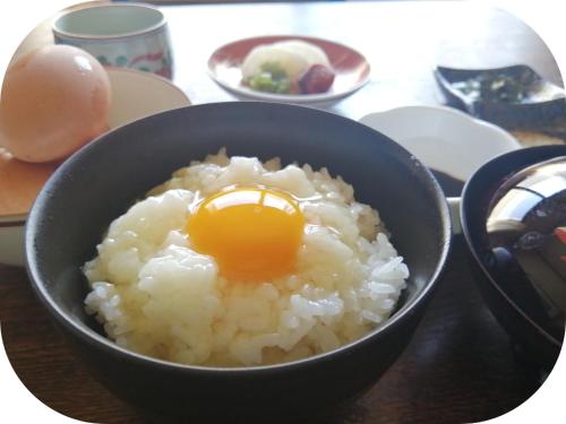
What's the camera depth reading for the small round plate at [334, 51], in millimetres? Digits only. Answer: 494
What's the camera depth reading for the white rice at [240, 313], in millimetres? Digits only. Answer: 252
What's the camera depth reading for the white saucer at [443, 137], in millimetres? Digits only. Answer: 414
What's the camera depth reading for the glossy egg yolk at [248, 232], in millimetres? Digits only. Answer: 271
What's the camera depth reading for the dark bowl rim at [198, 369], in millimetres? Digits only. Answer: 217
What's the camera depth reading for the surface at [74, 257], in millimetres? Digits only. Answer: 272
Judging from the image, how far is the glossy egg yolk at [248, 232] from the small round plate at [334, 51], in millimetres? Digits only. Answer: 250
